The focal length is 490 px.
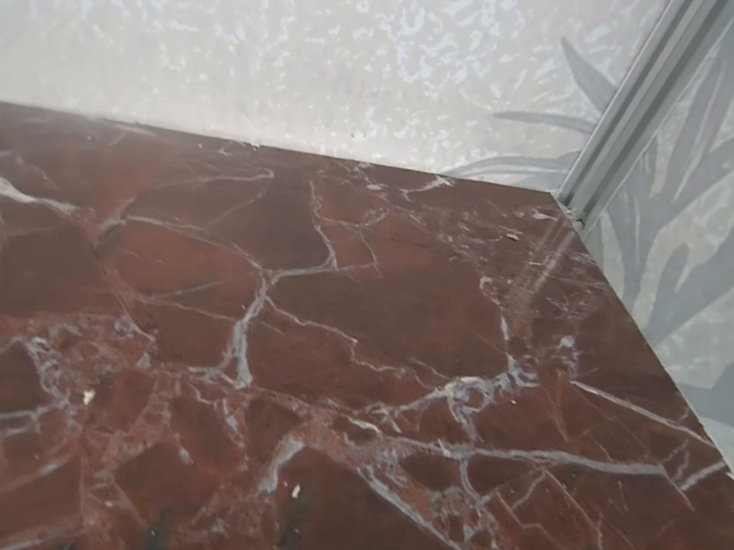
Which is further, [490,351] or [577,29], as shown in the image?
[577,29]

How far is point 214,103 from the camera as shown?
414 millimetres

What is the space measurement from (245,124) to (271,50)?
6.4 cm

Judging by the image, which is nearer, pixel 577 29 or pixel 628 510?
pixel 628 510

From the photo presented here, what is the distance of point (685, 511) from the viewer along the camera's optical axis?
26.0 cm

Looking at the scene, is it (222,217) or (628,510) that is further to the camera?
(222,217)

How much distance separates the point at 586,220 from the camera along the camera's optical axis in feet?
1.66

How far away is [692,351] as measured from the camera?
1.300ft

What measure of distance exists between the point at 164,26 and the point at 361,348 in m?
0.29

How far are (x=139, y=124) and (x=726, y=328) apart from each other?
1.495 feet

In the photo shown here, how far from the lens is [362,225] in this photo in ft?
1.18

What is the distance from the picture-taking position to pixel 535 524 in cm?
23.0

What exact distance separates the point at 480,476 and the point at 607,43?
1.195 feet

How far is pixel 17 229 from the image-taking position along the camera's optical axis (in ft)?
0.87

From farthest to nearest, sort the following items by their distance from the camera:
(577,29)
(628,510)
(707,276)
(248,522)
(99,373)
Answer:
(577,29)
(707,276)
(628,510)
(99,373)
(248,522)

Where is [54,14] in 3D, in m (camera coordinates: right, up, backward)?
(-0.238, 0.185, -0.355)

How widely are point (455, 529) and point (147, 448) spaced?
0.14m

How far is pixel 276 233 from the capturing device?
1.070ft

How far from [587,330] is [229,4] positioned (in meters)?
0.34

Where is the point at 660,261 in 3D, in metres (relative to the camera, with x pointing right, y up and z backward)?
(0.239, 0.009, -0.434)

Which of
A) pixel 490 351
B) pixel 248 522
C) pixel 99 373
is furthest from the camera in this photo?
pixel 490 351

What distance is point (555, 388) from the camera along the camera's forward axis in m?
0.30

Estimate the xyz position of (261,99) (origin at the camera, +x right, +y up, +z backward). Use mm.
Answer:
(-94, 140, -419)
